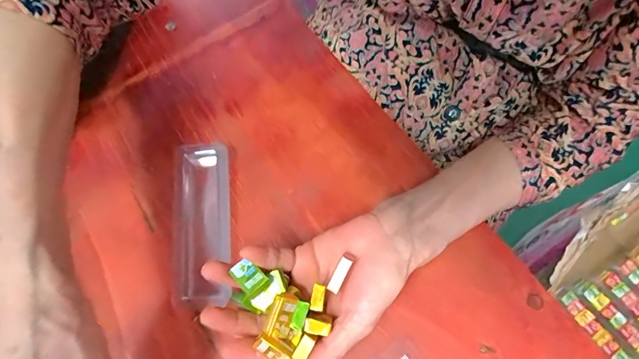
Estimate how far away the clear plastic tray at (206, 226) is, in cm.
30.2
